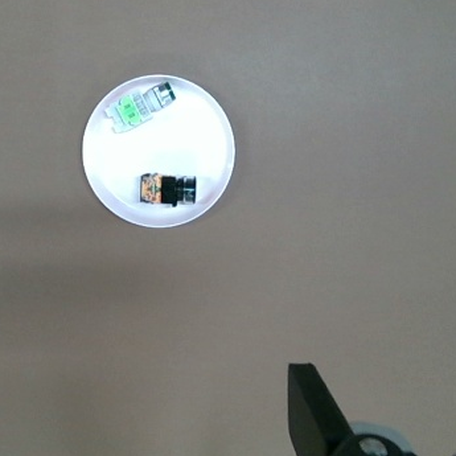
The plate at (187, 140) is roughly 7 inches across.
